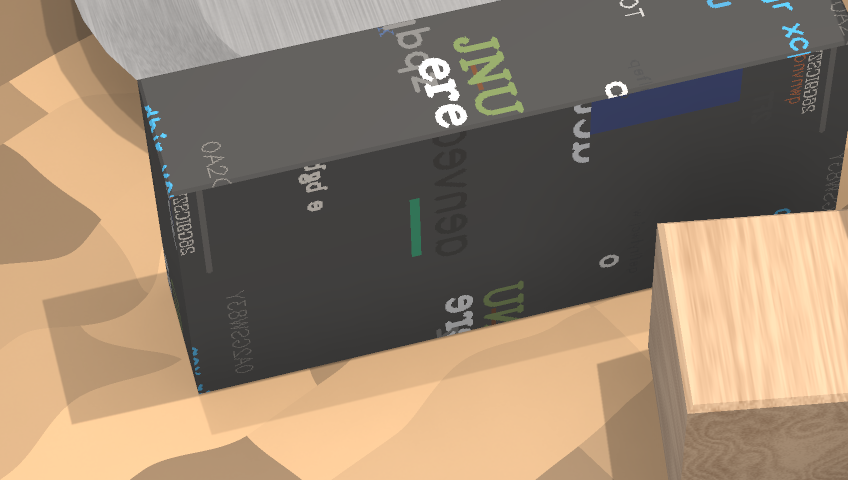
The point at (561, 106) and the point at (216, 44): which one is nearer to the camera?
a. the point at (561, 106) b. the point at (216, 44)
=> a. the point at (561, 106)
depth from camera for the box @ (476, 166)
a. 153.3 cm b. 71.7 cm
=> b. 71.7 cm
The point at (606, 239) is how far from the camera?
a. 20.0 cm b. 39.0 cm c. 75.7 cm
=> c. 75.7 cm
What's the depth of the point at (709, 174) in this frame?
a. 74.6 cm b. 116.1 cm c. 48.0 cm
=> a. 74.6 cm
